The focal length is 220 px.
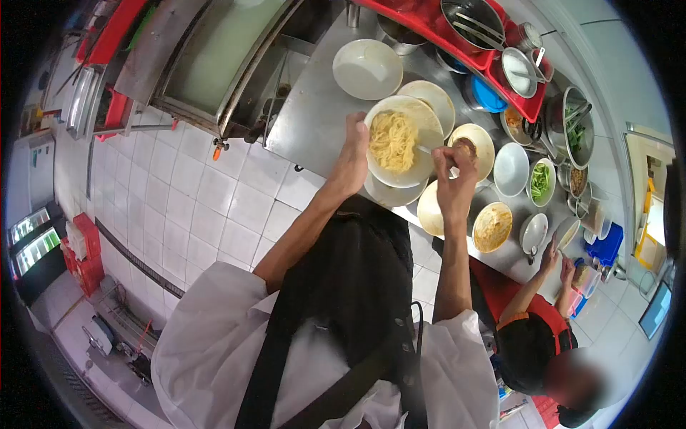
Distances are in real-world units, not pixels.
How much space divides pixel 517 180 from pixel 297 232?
65.2cm

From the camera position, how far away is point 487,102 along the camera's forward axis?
41.4 cm

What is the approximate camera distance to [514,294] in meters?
0.637

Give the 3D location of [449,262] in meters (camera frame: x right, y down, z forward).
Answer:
(0.179, 0.083, 0.343)

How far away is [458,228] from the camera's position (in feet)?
1.050

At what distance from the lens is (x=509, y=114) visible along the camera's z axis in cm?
45.0

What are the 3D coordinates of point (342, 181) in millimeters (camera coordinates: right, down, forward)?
(-4, -47, 320)

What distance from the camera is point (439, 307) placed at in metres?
0.368

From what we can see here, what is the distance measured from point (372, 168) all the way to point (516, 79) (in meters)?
0.388

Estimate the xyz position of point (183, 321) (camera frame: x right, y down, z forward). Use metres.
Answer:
(-0.192, 0.127, 0.184)

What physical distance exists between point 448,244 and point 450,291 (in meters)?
0.086

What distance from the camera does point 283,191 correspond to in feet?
4.587

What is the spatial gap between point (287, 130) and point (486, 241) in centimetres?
64.9

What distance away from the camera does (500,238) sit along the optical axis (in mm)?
562

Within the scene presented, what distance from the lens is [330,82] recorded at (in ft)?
1.527

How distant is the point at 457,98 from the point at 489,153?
17.3cm

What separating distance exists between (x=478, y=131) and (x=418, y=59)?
260 millimetres

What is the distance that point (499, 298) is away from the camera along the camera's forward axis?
2.210 ft
